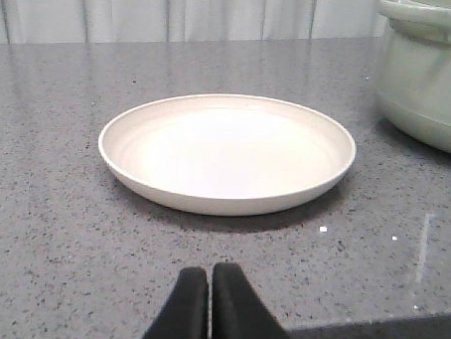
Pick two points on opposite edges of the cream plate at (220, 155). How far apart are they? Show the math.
Physical size ~ 18.3 cm
Opposite edges: (101, 155), (355, 155)
Size in pixels = 355 - 101 = 254 px
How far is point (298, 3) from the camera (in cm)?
81.6
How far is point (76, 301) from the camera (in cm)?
25.9
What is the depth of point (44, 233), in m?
0.32
